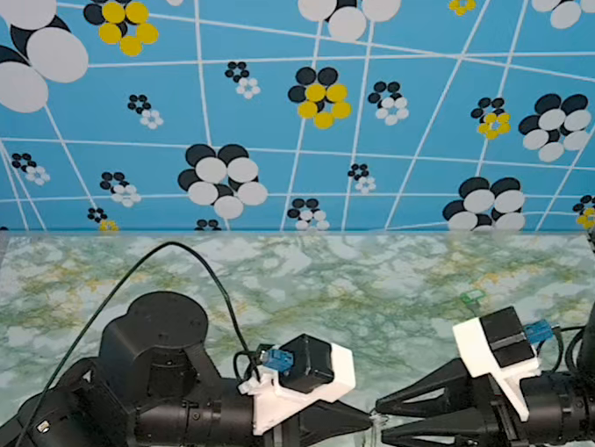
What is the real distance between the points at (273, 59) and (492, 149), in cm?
41.8
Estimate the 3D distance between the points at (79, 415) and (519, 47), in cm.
86.8
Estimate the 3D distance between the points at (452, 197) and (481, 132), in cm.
13.7
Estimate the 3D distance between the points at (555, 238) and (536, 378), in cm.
80.6
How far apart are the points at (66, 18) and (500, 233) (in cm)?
85.1
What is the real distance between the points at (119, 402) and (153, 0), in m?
0.70
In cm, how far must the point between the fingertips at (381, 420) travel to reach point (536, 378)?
12.7
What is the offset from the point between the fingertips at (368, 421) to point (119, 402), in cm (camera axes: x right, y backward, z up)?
-18.6, 10.2, 3.3
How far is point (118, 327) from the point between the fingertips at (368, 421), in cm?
23.0
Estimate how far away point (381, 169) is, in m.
1.15
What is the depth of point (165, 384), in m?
0.44
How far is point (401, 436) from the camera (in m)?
0.52
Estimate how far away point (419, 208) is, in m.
1.22
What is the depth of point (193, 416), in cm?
48.3
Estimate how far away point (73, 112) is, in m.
1.06
